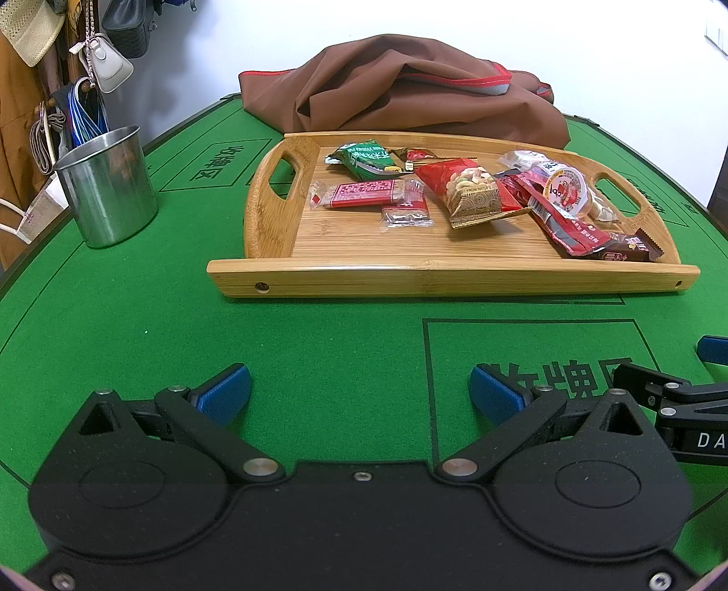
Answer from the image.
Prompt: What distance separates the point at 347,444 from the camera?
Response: around 13.4 cm

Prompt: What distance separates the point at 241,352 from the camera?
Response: around 16.9 cm

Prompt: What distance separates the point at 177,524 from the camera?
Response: around 3.9 cm

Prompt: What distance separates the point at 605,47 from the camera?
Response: around 56.3 cm

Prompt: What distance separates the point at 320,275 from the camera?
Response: around 17.9 cm

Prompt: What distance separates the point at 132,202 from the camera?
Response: around 24.5 cm

